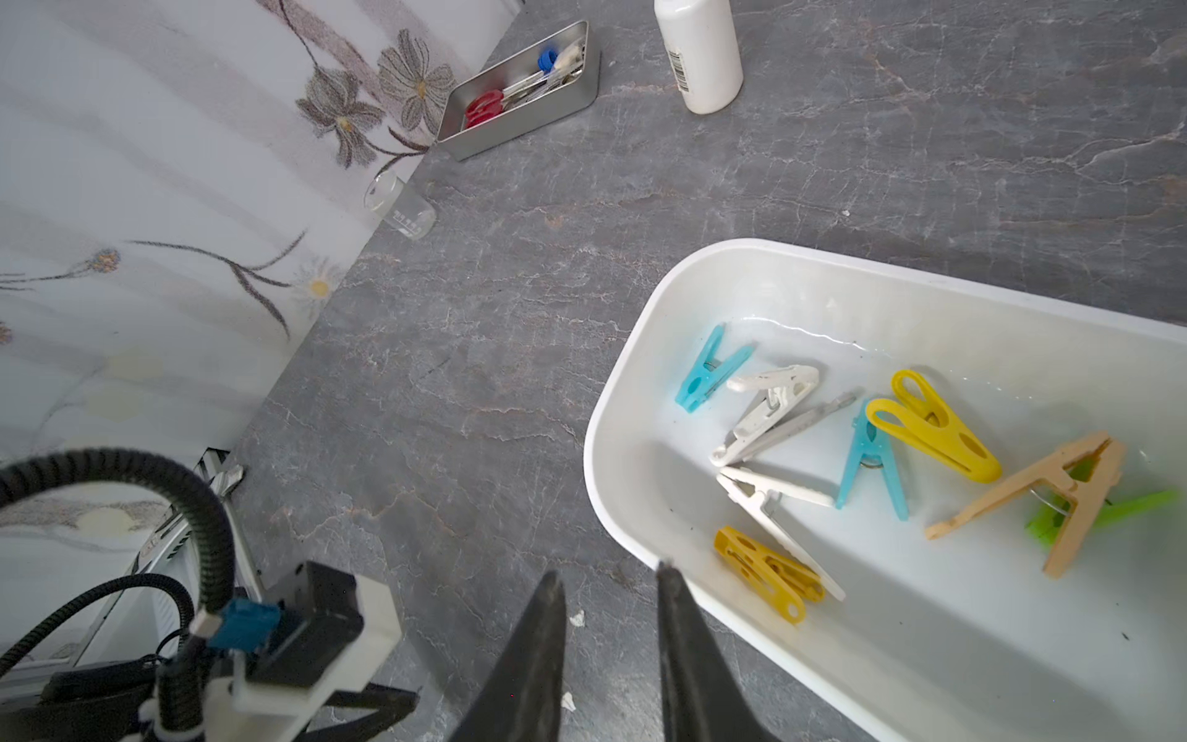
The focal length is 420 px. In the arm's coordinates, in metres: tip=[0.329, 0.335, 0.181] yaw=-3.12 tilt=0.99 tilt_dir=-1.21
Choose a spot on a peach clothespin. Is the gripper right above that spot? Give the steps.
Peach clothespin: pixel (1085, 496)
Where the gripper would land: (722, 587)
Offset right in the image: about 0.142 m
Offset up in the image: about 0.032 m
Image right, in the arm's axes = (cos(yaw), sin(yaw)) = (cos(-3.12), sin(-3.12)) = (-1.000, -0.022)
Image up, in the arm's axes = (-sin(yaw), cos(yaw)) = (0.022, -1.000)
Move = offset right * image right + offset up * image up = 0.142 * (-1.000, -0.022) + 0.032 * (0.022, -1.000) = (-0.141, -0.035) m
Goal = tip + move = (0.329, 0.335) + (-0.141, -0.035) = (0.188, 0.300) m
Distance to move = sqrt((-0.141)^2 + (-0.035)^2) = 0.145 m
Lined up (within 0.02 m)? 0.145 >= 0.02, so no
